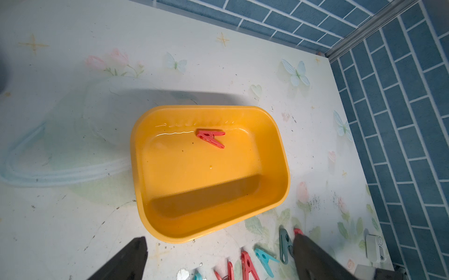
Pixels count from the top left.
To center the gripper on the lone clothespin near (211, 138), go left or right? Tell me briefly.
Left, I think.

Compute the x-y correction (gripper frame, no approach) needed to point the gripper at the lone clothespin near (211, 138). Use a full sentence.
It's 0.6 inches left and 1.1 inches down in the gripper's frame.

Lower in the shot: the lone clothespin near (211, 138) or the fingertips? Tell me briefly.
In the shot, the fingertips appear lower than the lone clothespin near (211, 138).

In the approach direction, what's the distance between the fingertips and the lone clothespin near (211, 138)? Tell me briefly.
Close to 8.0 inches.

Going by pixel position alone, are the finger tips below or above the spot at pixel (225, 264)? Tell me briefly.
The finger tips appear above the spot at pixel (225, 264) in the image.

